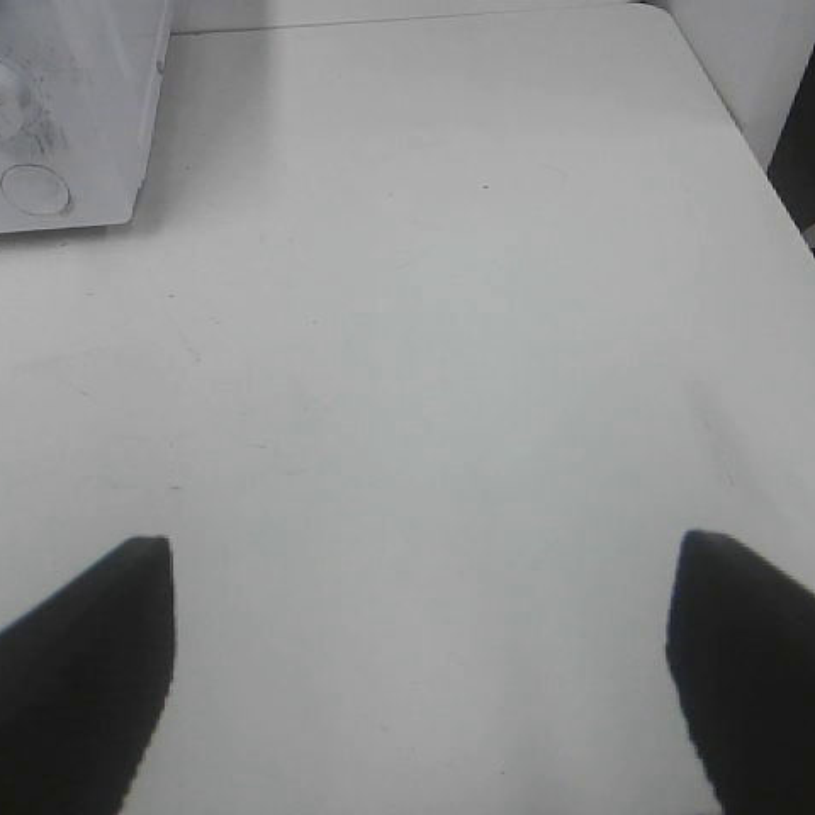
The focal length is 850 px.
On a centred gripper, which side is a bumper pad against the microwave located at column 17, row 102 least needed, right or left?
Right
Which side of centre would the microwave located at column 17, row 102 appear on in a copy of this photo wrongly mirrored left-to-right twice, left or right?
Left
